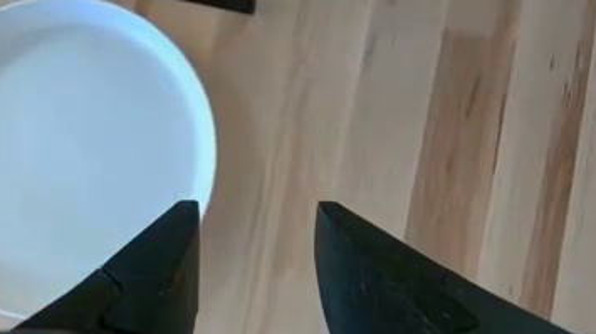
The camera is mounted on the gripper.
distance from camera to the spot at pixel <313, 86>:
0.333 meters
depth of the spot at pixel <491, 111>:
0.343 meters
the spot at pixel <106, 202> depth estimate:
0.314 meters
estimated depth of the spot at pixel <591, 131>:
0.348 meters
